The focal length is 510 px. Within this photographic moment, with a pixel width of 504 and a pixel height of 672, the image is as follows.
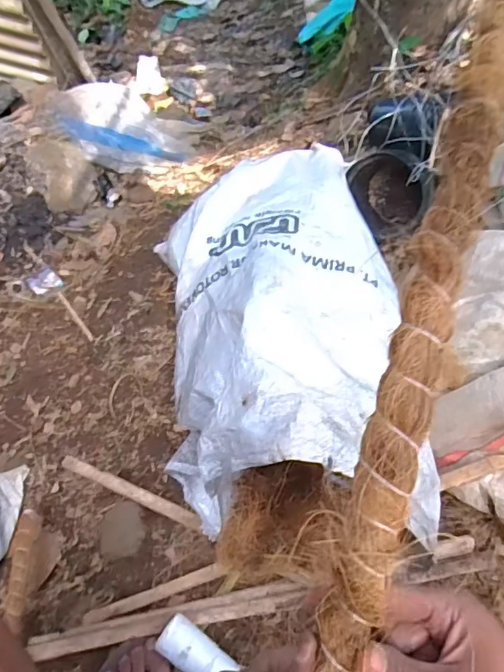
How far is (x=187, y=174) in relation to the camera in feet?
5.18

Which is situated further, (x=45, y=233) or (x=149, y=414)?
(x=45, y=233)

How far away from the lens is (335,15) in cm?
222.3

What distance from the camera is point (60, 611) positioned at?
77.6 cm

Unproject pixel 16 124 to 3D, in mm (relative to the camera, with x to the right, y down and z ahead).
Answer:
(-678, -608, 1459)

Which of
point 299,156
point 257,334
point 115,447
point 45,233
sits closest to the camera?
point 257,334

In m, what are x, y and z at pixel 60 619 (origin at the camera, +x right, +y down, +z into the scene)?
(-0.289, 0.428, 0.768)

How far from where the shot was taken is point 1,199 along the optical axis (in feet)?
4.19

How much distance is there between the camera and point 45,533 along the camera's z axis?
2.898 ft

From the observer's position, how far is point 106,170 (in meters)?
1.50

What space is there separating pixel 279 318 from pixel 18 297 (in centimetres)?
82.2

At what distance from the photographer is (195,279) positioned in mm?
875

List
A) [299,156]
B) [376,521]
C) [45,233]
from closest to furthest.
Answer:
[376,521]
[299,156]
[45,233]

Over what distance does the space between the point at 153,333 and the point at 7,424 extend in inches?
13.59

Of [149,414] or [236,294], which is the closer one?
[236,294]

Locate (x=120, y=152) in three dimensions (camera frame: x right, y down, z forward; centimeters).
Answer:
(-40.4, -56.2, 155.7)

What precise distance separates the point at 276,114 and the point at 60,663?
167.4 cm

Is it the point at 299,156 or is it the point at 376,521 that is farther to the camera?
the point at 299,156

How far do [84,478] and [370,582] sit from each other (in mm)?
762

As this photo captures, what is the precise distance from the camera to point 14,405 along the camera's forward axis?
3.444 feet

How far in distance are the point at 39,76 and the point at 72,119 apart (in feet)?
0.68

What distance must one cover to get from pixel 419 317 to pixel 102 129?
4.852 feet

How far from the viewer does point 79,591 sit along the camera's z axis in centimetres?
78.5
